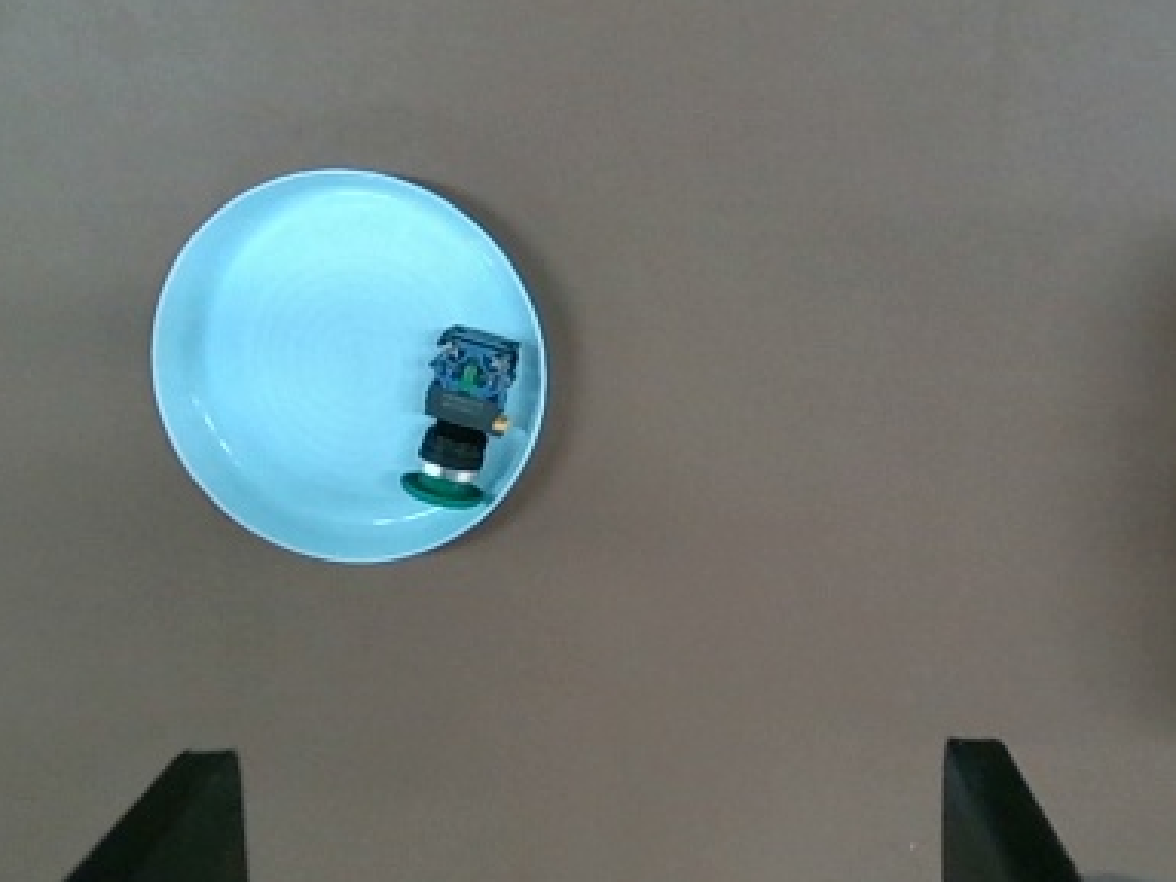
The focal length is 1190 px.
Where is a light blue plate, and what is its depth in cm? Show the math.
Position in the image: (310, 297)
Edge pixels: (154, 366), (542, 366)
Size in the image = 542 - 154 = 388 px
True size ≈ 18.1 cm
Depth = focal length × true size / size in the image = 1190 × 18.1 / 388 = 55.5 cm
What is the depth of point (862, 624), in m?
0.56
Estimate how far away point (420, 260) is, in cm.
54.7
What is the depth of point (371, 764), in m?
0.59
